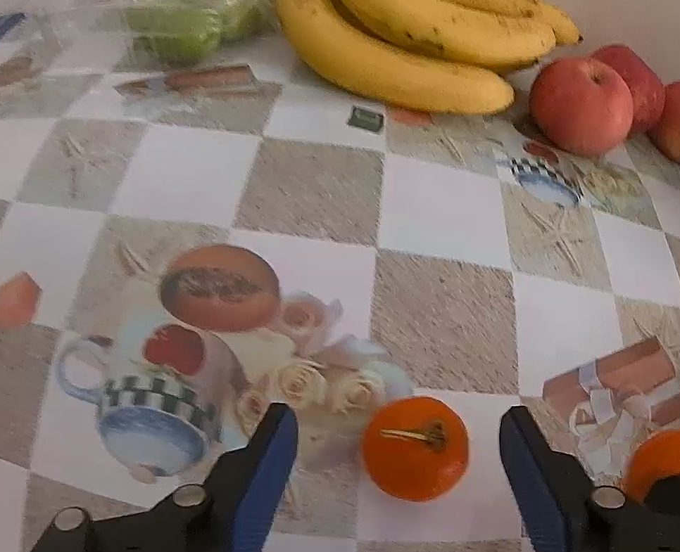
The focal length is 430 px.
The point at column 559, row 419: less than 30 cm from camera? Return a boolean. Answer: True
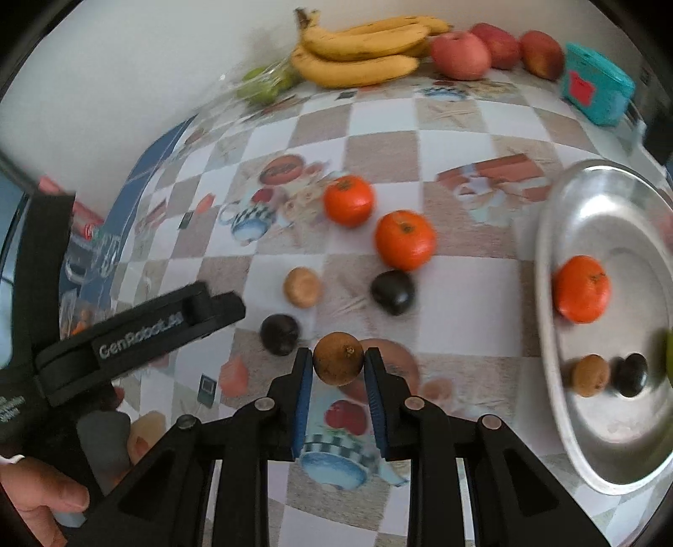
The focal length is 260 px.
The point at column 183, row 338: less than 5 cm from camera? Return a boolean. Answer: False
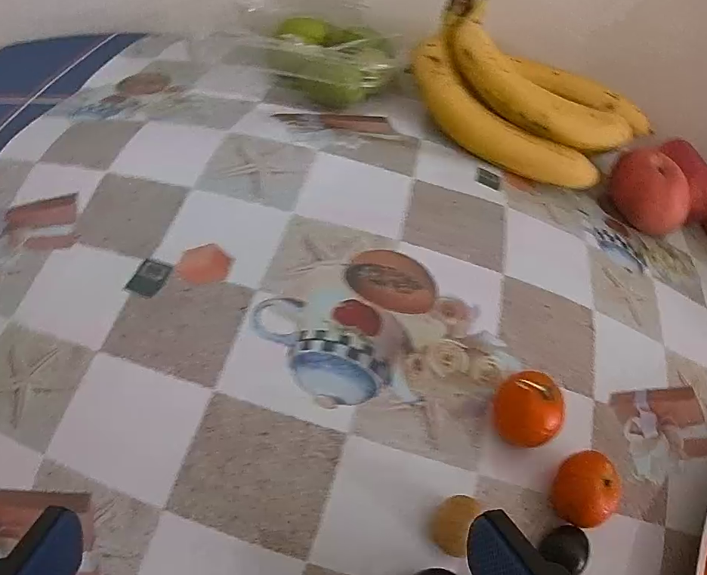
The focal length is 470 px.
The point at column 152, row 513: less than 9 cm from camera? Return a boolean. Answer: False
